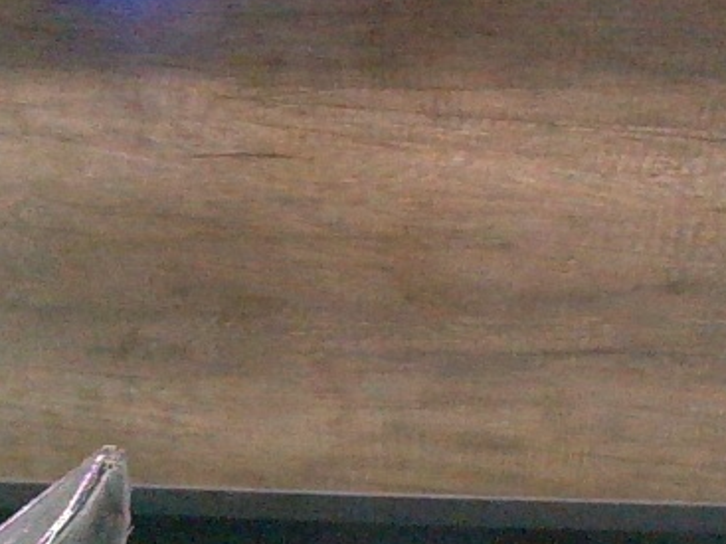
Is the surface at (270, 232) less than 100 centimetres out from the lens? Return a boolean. true
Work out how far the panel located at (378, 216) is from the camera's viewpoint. roughly 50.9 centimetres
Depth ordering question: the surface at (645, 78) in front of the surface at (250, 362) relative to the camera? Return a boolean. true
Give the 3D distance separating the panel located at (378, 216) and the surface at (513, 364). roughly 14.8 centimetres
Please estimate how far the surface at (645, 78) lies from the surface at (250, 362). roughly 32.5 centimetres
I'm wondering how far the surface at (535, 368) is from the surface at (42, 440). roughly 38.9 centimetres
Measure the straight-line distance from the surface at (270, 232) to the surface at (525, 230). roughly 16.6 centimetres
